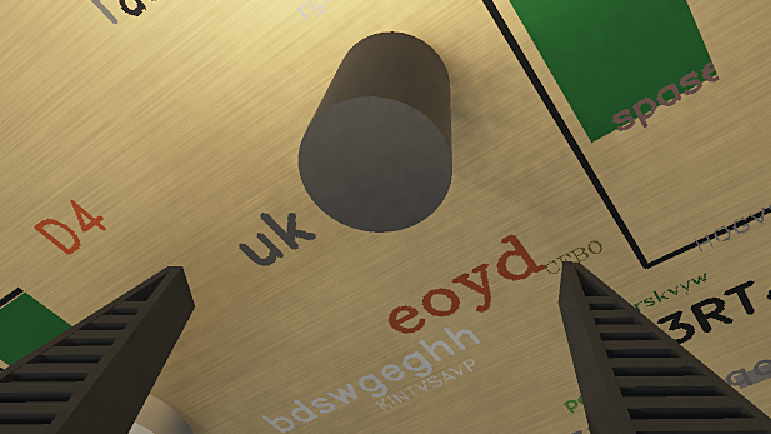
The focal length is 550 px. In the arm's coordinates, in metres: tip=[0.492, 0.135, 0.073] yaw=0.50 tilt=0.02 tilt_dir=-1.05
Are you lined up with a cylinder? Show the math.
Cylinder: at (381, 136)
Going straight down, the gripper lands at: (388, 194)
Error right in the picture ≈ 0.000 m
Error up in the picture ≈ 0.018 m
Picture right, in the arm's axes = (cos(yaw), sin(yaw)) = (cos(0.50), sin(0.50)) = (0.878, 0.479)
Picture up, in the arm's axes = (-sin(yaw), cos(yaw)) = (-0.479, 0.878)
Move = error right × picture right + error up × picture up = 0.000 × (0.878, 0.479) + 0.018 × (-0.479, 0.878) = (-0.009, 0.016) m
Target = tip + move = (0.492, 0.135) + (-0.009, 0.016) = (0.483, 0.151) m
Distance to move = √((-0.009)² + 0.016²) = 0.018 m
Lined up (within 0.02 m)? 0.018 < 0.02, so yes
